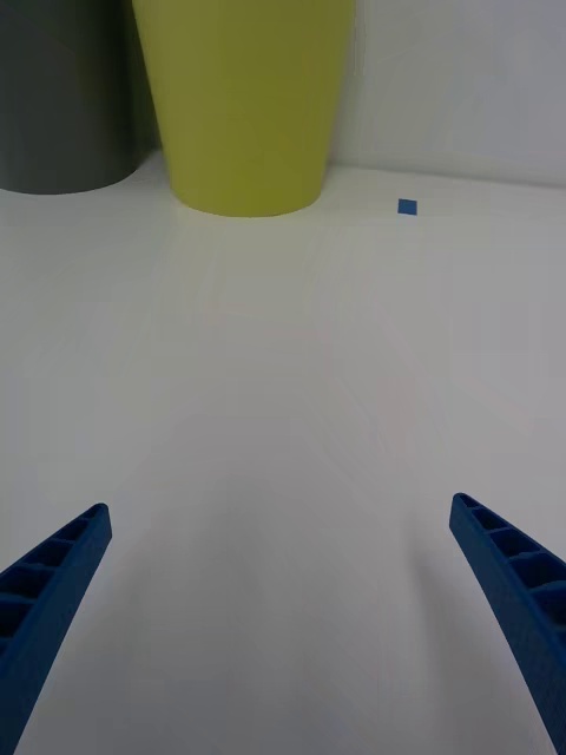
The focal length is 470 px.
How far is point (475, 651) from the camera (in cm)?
16.9
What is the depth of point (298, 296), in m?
0.34
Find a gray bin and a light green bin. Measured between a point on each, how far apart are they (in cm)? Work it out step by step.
Gray bin: pixel (63, 96), depth ≈ 40.2 cm
Light green bin: pixel (243, 100), depth ≈ 36.6 cm
Offset across the image ≈ 16.4 cm
Depth offset = 40.2 - 36.6 = 3.6 cm
Straight-line distance = √(offset across the image² + depth offset²) = √(16.4² + 3.6²) = 16.8 cm
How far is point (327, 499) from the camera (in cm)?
21.5
